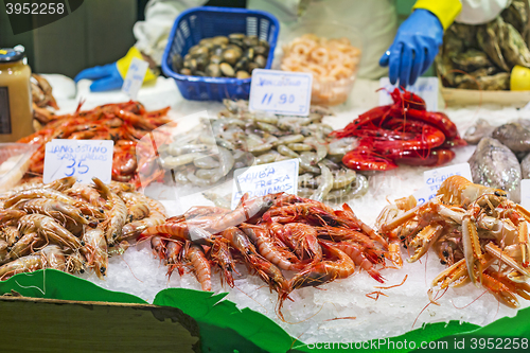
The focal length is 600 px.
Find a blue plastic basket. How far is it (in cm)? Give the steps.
Position in the image: (214, 28)
Edges: (175, 81), (261, 11)
Size in the image = sqrt((261 - 175)**2 + (81 - 11)**2) = 111 px
Actual size ~ 31.6 cm
Distance = focal length * actual size / size in the image = 600 * 31.6 / 111 = 170.8 cm
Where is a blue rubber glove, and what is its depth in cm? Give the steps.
Position in the image: (413, 48)
Edges: (392, 84), (431, 13)
Size in the image = sqrt((431 - 392)**2 + (84 - 13)**2) = 81 px
Actual size ~ 19.8 cm
Distance = focal length * actual size / size in the image = 600 * 19.8 / 81 = 146.7 cm
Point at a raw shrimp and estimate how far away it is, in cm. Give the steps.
Position in the image: (113, 212)
Edges: (99, 179), (118, 236)
Size in the image = sqrt((118 - 99)**2 + (236 - 179)**2) = 60 px
Actual size ~ 10.7 cm
Distance = focal length * actual size / size in the image = 600 * 10.7 / 60 = 107.0 cm
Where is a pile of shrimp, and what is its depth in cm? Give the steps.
Position in the image: (270, 242)
Edges: (139, 240), (387, 246)
Size in the image = sqrt((387 - 139)**2 + (246 - 240)**2) = 248 px
Actual size ~ 42.0 cm
Distance = focal length * actual size / size in the image = 600 * 42.0 / 248 = 101.6 cm
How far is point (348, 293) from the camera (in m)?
0.981
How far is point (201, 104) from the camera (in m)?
1.637
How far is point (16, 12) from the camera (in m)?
1.115
